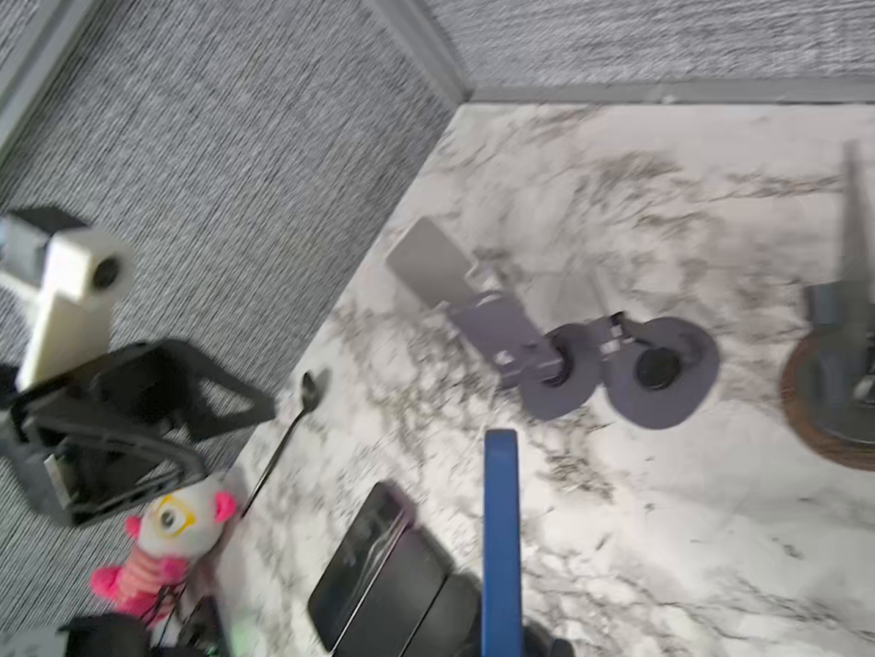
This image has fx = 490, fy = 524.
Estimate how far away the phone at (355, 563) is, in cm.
45.3
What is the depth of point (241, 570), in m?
0.62
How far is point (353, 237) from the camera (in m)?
0.79
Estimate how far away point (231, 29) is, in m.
0.62
